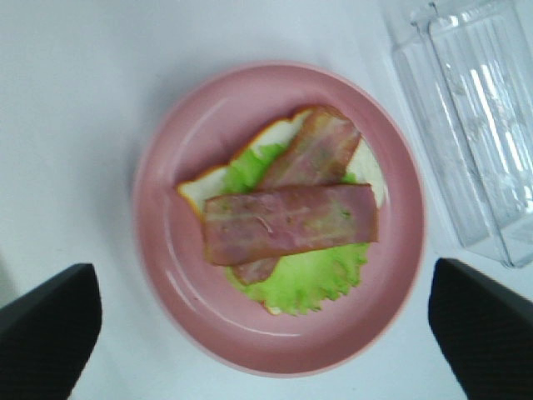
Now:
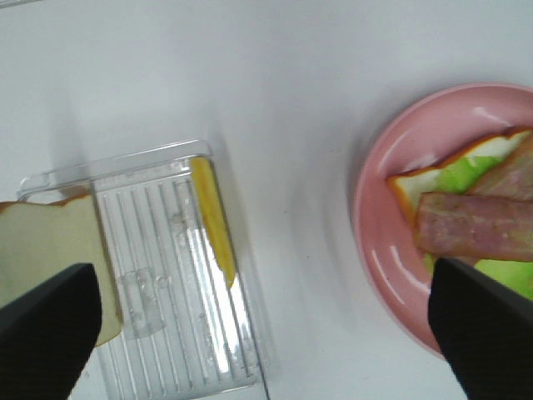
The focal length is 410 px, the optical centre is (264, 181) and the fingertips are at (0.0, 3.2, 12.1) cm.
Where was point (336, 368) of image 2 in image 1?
out of view
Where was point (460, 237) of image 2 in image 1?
[255, 239]
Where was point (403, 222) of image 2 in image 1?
[201, 231]
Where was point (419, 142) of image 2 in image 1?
[203, 137]
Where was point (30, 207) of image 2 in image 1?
out of view
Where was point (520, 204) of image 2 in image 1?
[311, 189]
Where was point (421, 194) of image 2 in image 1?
[205, 201]
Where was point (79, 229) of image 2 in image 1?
out of view
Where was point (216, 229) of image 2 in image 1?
out of view
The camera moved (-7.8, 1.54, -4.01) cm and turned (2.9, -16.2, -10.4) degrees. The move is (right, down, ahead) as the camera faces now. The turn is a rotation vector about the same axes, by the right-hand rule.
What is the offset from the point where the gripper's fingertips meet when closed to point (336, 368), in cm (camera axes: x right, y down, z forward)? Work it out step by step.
Same point in image 1: out of view, so can't triangulate
Estimated depth ≈ 32.2 cm
Right of the camera ≈ 5.5 cm
Down from the camera ≈ 14.5 cm
From the fingertips = (right, down, depth) - fingertips = (5.5, 14.5, 32.2) - (0.0, 3.2, 12.1) = (5.5, 11.3, 20.1) cm
Between the fingers? no
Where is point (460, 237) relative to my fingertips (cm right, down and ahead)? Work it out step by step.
Same point in image 1: (255, 239)
Lens distortion: small
Without the rotation = (255, 239) rotated by (-2.9, 16.2, 10.4) degrees = (360, 271)
Disparity in x = 360 - 460 = -100 px
Pixels from centre = 360 - 264 = 96 px
Depth = (focal length * move right - pixels from centre * move ahead) / disparity = (410 * (-7.8) - 96 * (-4.01)) / (-100) = (-3198 - (-384.96)) / (-100) = -2813.04 / (-100) = 28.1 cm
Right of the camera ≈ 13.3 cm
Down from the camera ≈ 3.8 cm
From the fingertips = (right, down, depth) - fingertips = (13.3, 3.8, 28.1) - (0.0, 3.2, 12.1) = (13.3, 0.6, 16.0) cm
Between the fingers? no
